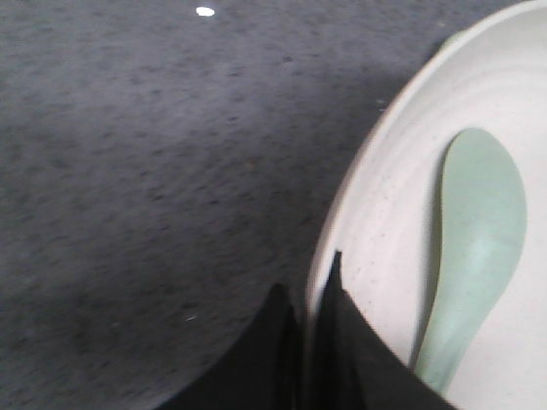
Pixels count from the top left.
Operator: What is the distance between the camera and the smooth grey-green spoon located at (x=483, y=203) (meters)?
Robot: about 0.179 meters
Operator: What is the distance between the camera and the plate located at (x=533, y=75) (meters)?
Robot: about 0.181 meters
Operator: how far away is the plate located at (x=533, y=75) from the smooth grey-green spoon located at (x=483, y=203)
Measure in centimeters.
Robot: about 5.1 centimeters
